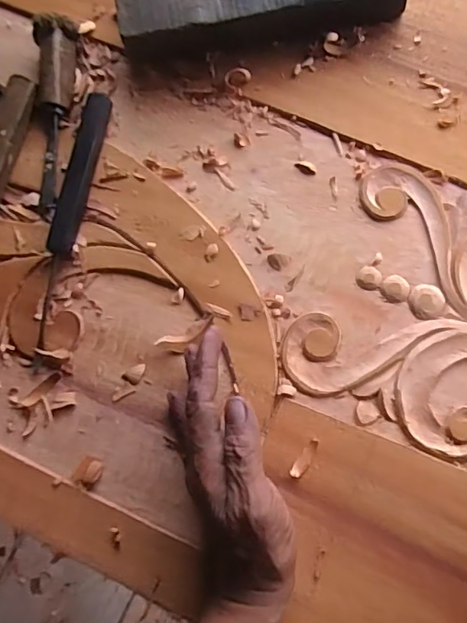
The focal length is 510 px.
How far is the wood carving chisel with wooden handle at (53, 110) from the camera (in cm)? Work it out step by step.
Edge pixels: (51, 14), (51, 218)
Physical size ≈ 18.4 cm
Size in the image = 218 − 14 = 204 px
Depth = focal length × physical size ÷ size in the image = 510 × 18.4 ÷ 204 = 46.0 cm
